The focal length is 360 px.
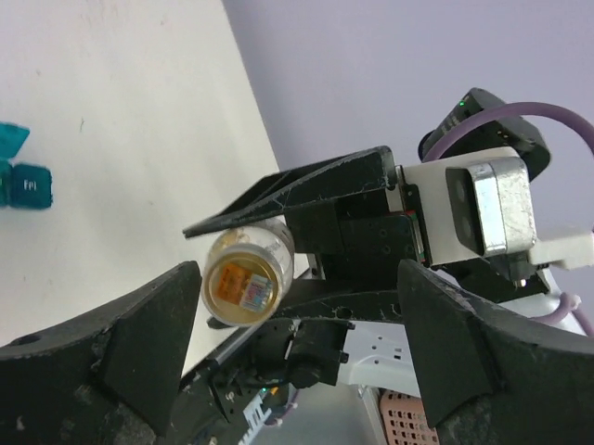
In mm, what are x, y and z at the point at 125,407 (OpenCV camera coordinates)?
(-43, 45, 86)

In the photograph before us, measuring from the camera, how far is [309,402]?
2.070 feet

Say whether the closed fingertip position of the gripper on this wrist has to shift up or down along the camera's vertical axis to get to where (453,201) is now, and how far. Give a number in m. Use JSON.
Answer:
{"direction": "up", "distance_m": 0.029}

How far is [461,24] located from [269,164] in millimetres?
395

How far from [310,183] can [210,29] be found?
1.798ft

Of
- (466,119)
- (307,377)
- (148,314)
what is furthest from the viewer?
(307,377)

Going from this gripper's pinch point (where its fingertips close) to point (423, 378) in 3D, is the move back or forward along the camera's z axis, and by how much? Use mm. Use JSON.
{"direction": "back", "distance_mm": 31}

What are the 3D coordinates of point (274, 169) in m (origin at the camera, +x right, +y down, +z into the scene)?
(-0.055, -0.102, 0.700)

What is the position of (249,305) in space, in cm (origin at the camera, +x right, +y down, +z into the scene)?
(-2.6, 4.0, 17.5)

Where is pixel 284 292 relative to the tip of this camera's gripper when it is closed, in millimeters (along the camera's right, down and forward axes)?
(-7, 17, 38)

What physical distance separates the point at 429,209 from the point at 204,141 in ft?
1.401

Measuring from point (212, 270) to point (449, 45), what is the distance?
58.8 cm

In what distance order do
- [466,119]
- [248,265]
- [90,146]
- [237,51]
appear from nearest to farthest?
[248,265] → [466,119] → [90,146] → [237,51]

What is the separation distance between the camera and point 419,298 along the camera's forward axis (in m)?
0.122

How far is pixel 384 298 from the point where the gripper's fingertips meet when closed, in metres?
0.073

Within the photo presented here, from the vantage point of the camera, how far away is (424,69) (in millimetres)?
610

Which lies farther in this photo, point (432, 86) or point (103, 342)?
point (432, 86)

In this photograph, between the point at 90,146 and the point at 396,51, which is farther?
the point at 396,51

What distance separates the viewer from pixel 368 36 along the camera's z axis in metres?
0.634

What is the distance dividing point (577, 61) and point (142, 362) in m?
0.675

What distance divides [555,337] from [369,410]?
2.708 feet

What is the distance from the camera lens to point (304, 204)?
0.663 feet

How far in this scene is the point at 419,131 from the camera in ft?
2.103

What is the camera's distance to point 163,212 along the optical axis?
1.493 ft

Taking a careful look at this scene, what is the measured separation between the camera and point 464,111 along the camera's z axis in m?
0.232

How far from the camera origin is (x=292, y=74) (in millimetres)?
714

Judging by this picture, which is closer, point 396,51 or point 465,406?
point 465,406
